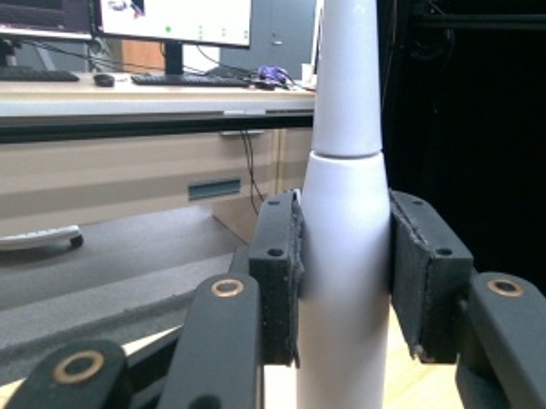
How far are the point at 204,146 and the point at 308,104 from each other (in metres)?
0.41

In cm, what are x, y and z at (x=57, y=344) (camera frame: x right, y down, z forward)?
(-64.3, 42.0, 122.5)

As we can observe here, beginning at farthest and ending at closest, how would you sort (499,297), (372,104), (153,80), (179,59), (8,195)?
(179,59), (153,80), (8,195), (372,104), (499,297)

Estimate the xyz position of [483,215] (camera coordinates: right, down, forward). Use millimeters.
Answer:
(623, 32, 1124)

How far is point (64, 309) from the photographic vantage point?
1373mm

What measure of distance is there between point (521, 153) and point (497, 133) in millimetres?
90

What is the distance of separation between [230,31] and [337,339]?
1.74 m

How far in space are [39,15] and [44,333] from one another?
1055mm

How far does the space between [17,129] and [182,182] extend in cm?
60.8

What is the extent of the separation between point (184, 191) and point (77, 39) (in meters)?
0.67

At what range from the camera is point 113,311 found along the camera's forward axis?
54.20 inches

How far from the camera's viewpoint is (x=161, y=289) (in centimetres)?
150.2

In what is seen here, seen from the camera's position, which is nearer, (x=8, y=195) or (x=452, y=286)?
(x=452, y=286)

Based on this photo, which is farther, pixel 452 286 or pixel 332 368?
pixel 332 368

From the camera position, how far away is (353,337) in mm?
100

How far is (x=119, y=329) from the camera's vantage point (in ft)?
4.25

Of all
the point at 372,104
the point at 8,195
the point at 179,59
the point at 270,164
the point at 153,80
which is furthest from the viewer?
the point at 179,59

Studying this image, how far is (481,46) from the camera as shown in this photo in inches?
41.77

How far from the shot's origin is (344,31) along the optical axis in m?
0.09

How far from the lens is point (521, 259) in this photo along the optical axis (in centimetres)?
103.5

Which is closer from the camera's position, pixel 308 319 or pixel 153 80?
pixel 308 319

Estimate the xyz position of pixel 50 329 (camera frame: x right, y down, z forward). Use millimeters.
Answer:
(-696, 394, 1284)

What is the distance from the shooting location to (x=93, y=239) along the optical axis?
1.85m
